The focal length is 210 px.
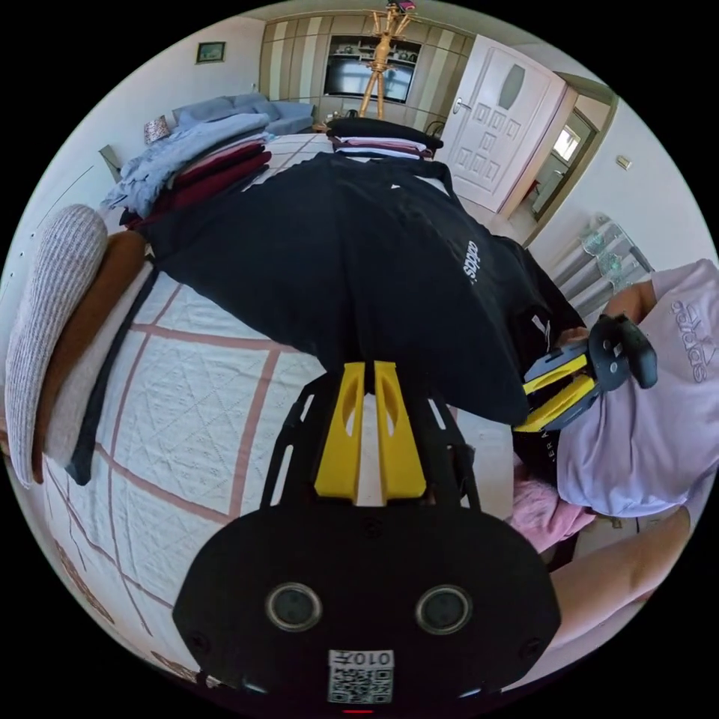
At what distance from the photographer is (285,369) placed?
0.670 feet

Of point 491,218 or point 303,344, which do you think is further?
point 491,218

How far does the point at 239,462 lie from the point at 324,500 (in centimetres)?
15.7

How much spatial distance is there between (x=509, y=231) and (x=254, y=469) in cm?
284.2

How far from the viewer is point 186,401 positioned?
0.177 metres

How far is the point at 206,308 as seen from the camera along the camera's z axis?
0.716 ft

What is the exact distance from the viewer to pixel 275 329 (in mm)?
211

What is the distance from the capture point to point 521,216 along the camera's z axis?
1753 mm

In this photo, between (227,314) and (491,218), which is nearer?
(227,314)

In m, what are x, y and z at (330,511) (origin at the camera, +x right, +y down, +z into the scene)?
(-0.009, 0.041, 0.050)

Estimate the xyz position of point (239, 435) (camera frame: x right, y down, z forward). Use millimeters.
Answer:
(-118, 66, 176)

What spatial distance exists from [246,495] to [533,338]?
491 mm

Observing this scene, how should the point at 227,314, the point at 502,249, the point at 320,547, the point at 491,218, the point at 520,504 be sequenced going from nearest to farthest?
the point at 320,547
the point at 227,314
the point at 520,504
the point at 502,249
the point at 491,218

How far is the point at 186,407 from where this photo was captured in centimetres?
17.5

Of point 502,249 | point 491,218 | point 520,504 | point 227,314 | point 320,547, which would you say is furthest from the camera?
point 491,218

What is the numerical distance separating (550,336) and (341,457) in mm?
470

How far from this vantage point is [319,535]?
45mm

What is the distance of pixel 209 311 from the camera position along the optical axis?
0.714 feet

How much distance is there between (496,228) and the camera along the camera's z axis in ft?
5.402

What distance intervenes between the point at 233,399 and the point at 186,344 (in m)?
0.101

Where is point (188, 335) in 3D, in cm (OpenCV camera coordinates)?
(-21.1, -3.8, 20.2)

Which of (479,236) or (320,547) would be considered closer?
(320,547)

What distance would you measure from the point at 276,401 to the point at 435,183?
70.2 centimetres
